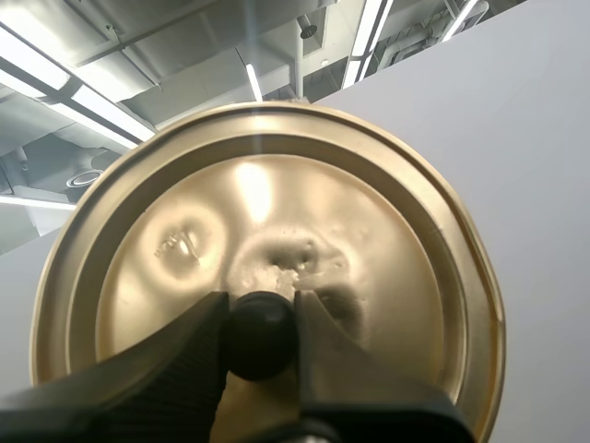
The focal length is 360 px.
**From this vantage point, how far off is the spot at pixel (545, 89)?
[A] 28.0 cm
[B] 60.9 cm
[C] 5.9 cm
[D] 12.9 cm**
A

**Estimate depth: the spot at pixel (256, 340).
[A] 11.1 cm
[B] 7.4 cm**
A

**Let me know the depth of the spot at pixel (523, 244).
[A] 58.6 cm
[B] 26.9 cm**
B

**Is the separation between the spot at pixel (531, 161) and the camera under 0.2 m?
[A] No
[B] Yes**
A

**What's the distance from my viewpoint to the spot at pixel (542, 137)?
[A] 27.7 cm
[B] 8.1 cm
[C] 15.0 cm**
A

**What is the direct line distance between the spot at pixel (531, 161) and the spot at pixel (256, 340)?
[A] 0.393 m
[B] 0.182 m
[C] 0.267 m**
C

